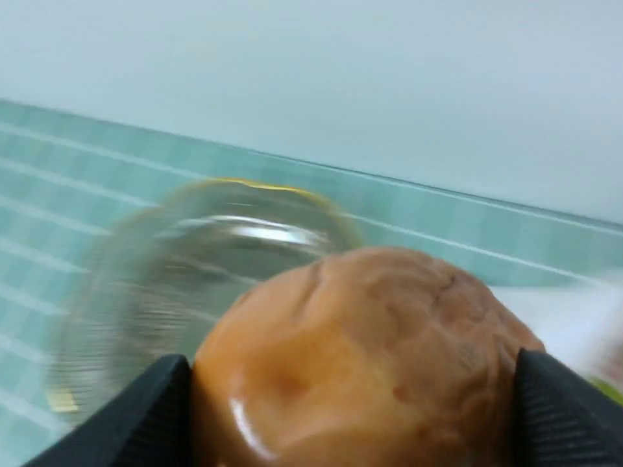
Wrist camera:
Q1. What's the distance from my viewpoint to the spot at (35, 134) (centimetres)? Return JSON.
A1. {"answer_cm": 57.0}

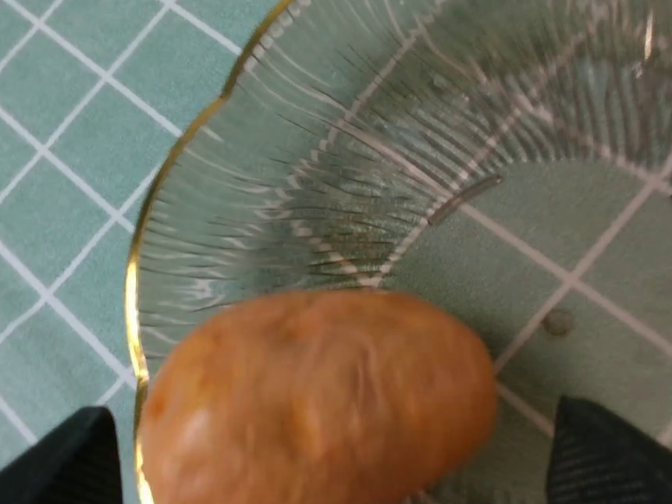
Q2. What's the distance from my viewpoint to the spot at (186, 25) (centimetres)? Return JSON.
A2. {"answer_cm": 28.9}

